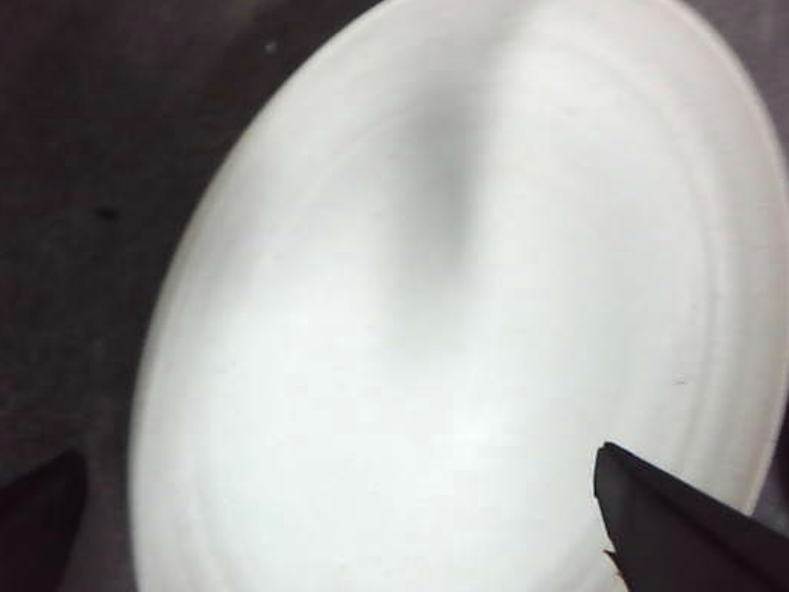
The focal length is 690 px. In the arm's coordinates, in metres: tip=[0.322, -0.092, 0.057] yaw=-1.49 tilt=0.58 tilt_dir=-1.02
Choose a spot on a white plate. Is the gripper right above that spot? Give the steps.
White plate: at (492, 248)
Spot straight below the gripper: (262, 416)
Error right in the picture ≈ 0.065 m
Error up in the picture ≈ 0.037 m
Picture right, in the arm's axes = (cos(yaw), sin(yaw)) = (cos(-1.49), sin(-1.49)) = (0.081, -0.997)
Picture up, in the arm's axes = (-sin(yaw), cos(yaw)) = (0.997, 0.081)
Move = error right × picture right + error up × picture up = 0.065 × (0.081, -0.997) + 0.037 × (0.997, 0.081) = (0.042, -0.062) m
Goal = tip + move = (0.322, -0.092) + (0.042, -0.062) = (0.364, -0.154) m
Distance to move = √(0.042² + (-0.062)²) = 0.075 m
Lined up (within 0.02 m)? 0.075 ≥ 0.02, so no
